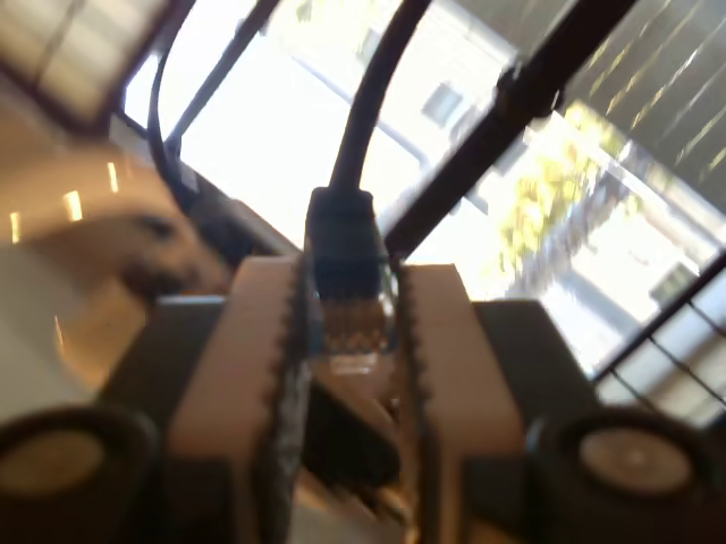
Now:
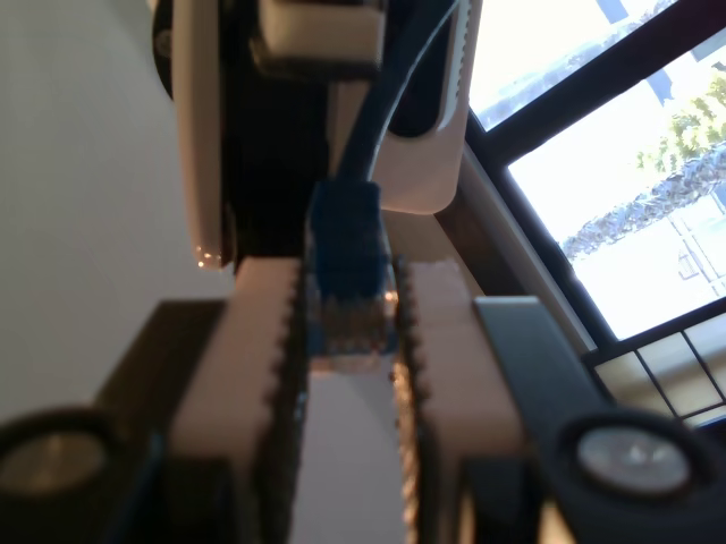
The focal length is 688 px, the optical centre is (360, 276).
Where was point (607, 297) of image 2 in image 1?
hidden
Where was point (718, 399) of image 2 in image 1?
hidden
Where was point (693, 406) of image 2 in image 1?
hidden
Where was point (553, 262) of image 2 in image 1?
hidden
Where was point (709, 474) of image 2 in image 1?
on the gripper
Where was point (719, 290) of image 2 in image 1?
[595, 352]
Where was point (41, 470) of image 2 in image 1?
on the gripper
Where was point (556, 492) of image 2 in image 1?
on the gripper
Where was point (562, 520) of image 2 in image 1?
on the gripper
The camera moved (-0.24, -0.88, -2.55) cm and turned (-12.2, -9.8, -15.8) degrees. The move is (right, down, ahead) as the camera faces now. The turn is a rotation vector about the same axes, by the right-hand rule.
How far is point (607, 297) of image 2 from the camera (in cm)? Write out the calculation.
Match in image 1: hidden, so can't triangulate
Depth ~ 230.9 cm
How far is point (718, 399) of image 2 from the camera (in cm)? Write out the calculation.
Match in image 1: hidden, so can't triangulate
Depth ~ 229.2 cm
